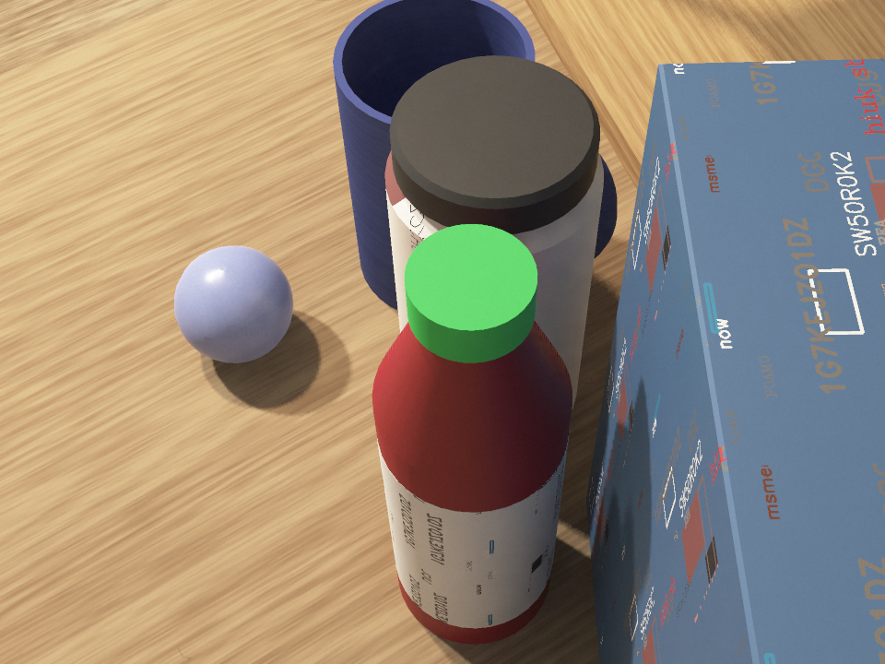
Distance of the ball at (233, 304) from the lens?
=> Its depth is about 0.416 m.
Does the gap between the lens and pixel (392, 402) exceed 0.15 m?
=> Yes.
Let me check the distance from pixel (635, 537) to the ball at (233, 304).
=> Just about 0.185 m.
How far away does pixel (411, 497) sit from the point where this was shot?
=> 0.308 m or so.
what depth is the bottle at (472, 437) at
=> The camera is 0.281 m from the bottle at (472, 437).
Can you tell how far pixel (661, 512) is from the camera?
=> Close to 0.252 m.
Tell me the distance from the camera to pixel (789, 312).
=> Approximately 0.207 m.
